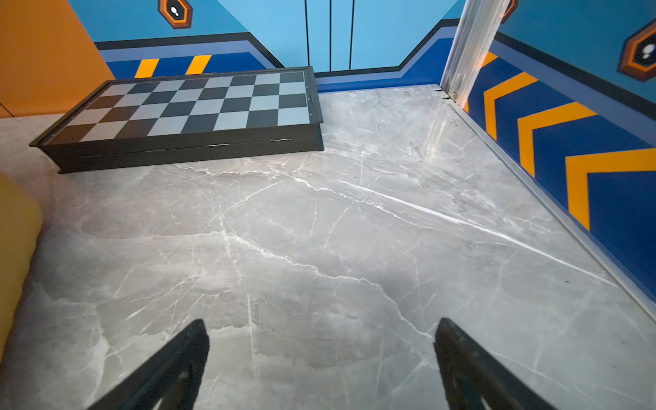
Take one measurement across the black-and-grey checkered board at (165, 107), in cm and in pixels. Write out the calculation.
Real size ≈ 28.8 cm
Endpoints: (77, 114), (306, 96)
Size in the image = √((306 − 77)² + (114 − 96)²) = 230 px
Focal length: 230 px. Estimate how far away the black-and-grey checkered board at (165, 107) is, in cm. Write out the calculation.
Distance from the camera = focal length × real size ÷ size in the image = 230 × 28.8 ÷ 230 = 28.8 cm
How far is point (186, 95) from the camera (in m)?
0.311
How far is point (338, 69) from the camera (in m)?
0.411
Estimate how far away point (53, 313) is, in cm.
17.1
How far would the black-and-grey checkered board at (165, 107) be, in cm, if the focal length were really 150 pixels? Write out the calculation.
Distance from the camera = focal length × real size ÷ size in the image = 150 × 28.8 ÷ 230 = 18.8 cm
